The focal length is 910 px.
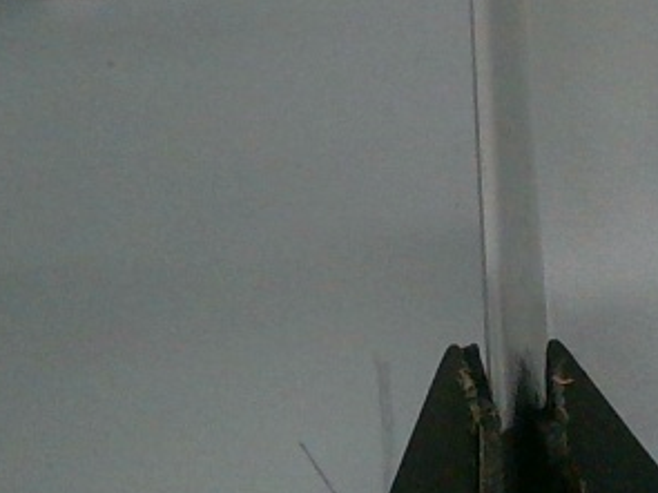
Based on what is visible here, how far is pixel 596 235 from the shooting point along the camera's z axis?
11.6cm

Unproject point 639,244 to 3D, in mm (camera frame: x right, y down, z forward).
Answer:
(38, 0, 108)

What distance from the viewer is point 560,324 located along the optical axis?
12.3 centimetres

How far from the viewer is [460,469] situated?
78 mm

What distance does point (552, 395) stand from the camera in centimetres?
8.5

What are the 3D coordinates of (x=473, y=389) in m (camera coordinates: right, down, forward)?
(0.014, 0.014, 0.087)

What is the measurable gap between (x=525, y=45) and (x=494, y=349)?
67 millimetres

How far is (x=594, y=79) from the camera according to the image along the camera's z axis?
11.3cm

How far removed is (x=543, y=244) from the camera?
13.2 centimetres

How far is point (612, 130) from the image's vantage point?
11.0cm

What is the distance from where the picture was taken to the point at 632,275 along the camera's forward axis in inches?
4.29

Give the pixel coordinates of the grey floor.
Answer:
(134, 293)
